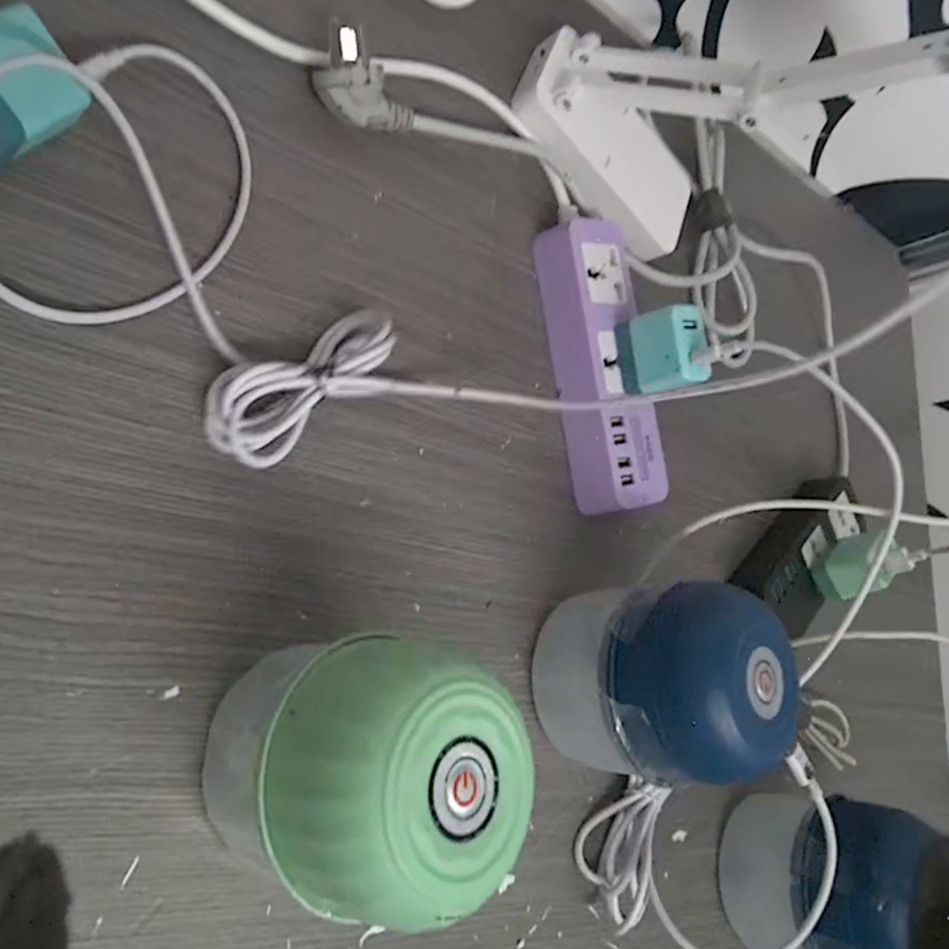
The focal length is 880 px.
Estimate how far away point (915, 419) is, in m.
0.83
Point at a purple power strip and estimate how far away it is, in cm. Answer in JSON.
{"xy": [585, 291], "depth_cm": 49.5}
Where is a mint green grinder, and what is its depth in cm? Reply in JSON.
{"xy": [368, 780], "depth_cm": 25.9}
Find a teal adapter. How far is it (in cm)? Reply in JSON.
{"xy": [38, 101], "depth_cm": 30.8}
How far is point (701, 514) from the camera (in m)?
0.58
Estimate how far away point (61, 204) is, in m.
0.34
